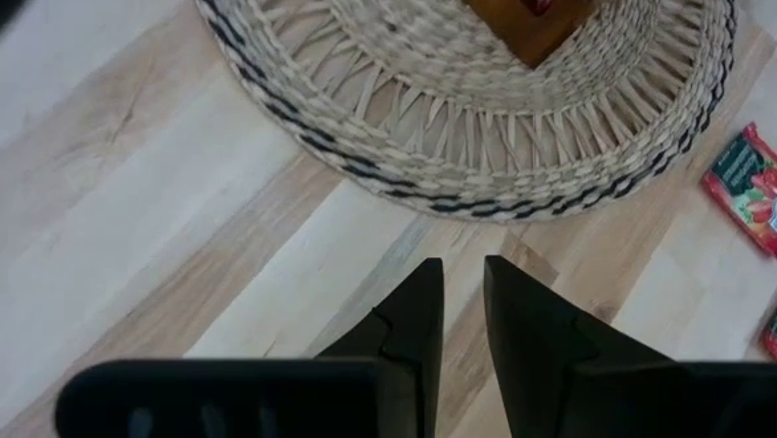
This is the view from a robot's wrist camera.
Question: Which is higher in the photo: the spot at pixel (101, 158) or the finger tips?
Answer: The spot at pixel (101, 158).

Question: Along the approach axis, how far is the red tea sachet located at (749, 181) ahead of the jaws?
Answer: About 184 millimeters.

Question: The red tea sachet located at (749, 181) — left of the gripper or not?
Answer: No.

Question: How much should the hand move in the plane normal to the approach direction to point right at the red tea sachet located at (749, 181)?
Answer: 211 millimeters right and 30 millimeters down.

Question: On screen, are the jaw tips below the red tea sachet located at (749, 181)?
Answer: Yes.

